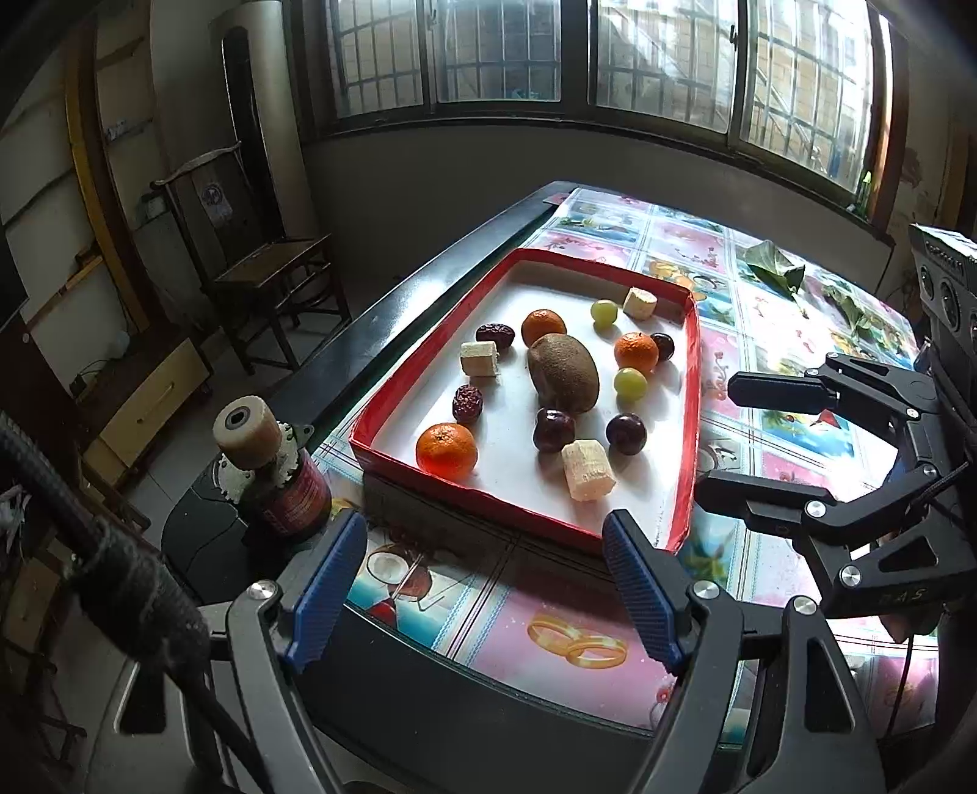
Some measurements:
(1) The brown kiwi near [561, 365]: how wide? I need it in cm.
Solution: about 4.3 cm
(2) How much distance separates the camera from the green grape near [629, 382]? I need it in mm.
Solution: about 253 mm
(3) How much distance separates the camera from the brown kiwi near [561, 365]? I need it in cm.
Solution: about 23.8 cm
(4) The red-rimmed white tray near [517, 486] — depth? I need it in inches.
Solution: about 8.7 in
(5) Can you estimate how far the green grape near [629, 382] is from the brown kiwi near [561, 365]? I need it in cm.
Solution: about 5.6 cm
